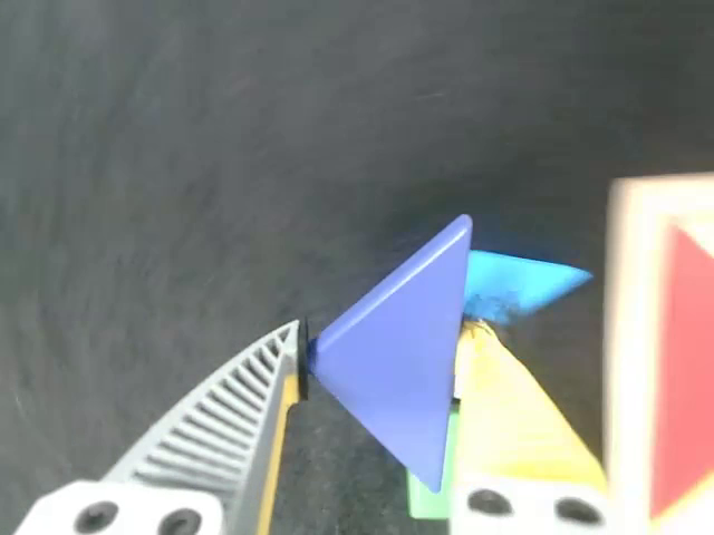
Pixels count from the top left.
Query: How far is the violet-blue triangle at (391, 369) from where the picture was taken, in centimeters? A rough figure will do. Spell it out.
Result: Twelve centimetres.
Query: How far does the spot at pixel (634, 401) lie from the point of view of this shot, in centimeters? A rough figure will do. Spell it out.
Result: Fifteen centimetres.
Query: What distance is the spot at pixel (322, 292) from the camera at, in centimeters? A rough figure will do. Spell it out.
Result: Sixteen centimetres.
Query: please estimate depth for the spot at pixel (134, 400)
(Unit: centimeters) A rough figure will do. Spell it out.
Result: Eighteen centimetres.
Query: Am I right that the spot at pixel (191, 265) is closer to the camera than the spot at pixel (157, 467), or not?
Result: No.
